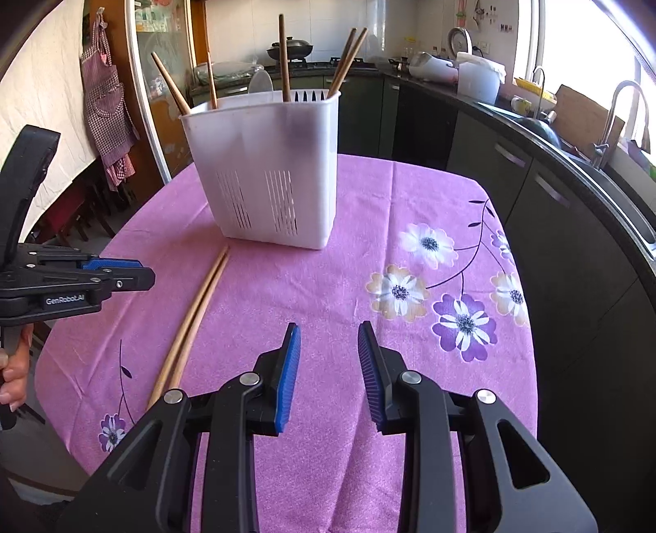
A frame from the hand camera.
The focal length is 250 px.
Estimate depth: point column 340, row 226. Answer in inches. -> About 11.7 inches.
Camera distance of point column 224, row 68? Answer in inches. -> About 46.1 inches.
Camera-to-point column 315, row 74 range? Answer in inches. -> About 48.4 inches.
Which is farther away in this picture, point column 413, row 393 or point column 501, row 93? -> Point column 501, row 93.
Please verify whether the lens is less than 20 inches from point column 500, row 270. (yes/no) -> Yes.
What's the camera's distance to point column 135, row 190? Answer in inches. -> About 44.3 inches.
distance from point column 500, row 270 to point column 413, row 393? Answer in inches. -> About 10.0 inches.
